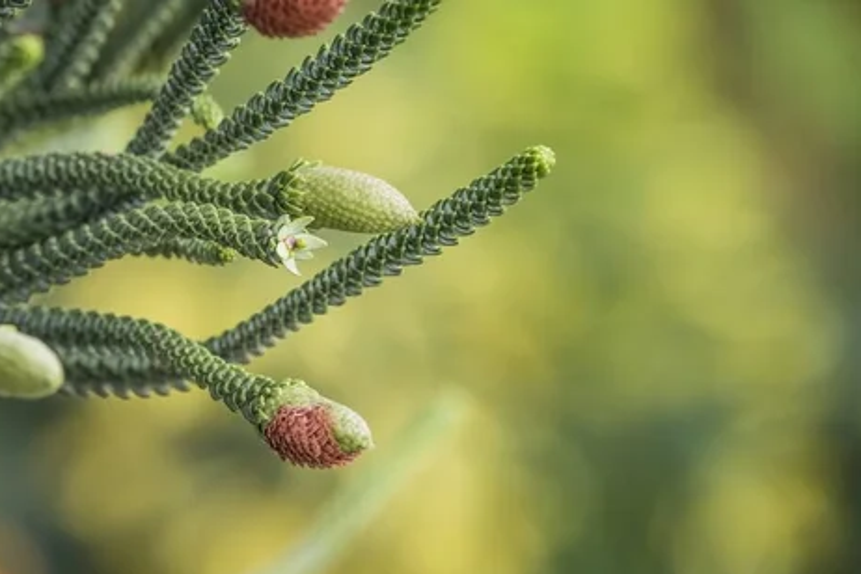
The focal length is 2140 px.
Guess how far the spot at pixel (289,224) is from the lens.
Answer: About 0.571 m.
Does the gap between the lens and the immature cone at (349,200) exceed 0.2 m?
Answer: Yes.
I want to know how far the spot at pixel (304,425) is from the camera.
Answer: About 0.551 m.
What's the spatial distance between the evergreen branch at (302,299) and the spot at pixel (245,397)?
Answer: About 0.048 m.
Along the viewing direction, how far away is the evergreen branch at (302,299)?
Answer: About 0.606 m.
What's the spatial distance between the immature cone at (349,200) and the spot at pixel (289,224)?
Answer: About 0.017 m.
